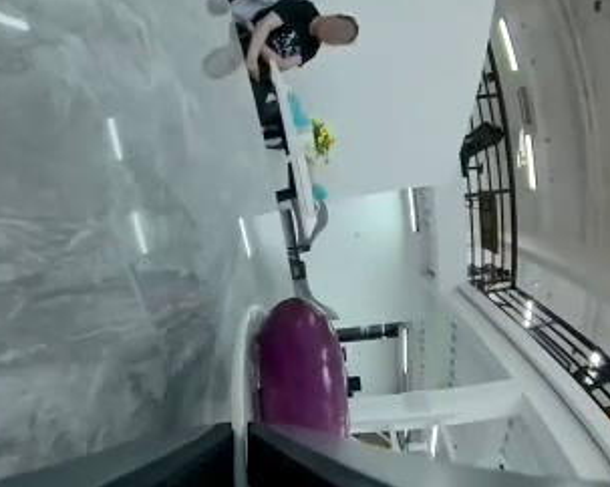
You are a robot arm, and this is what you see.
Question: Estimate, in the real 3D scene, the distance from the spot at pixel (474, 176) to the spot at pixel (441, 85).
Answer: Roughly 2.33 m.

Question: How far away from the viewer does the spot at pixel (160, 234) sit?
Answer: That's 0.16 m.

Question: Find the distance between the spot at pixel (474, 176) and the camera.
Answer: Looks like 4.65 m.

Question: Say which is more distant from the camera: the spot at pixel (176, 168) or the spot at pixel (441, 85).
Answer: The spot at pixel (441, 85) is the more distant one.

Question: what is distance of the spot at pixel (451, 55) to the camera
Answer: 2.69 m or so.

Question: What distance is there between the spot at pixel (391, 151) and the spot at pixel (160, 234)?
Answer: I'd say 3.05 m.

Question: Report the depth value at the spot at pixel (399, 131).
Answer: The depth is 2.89 m.

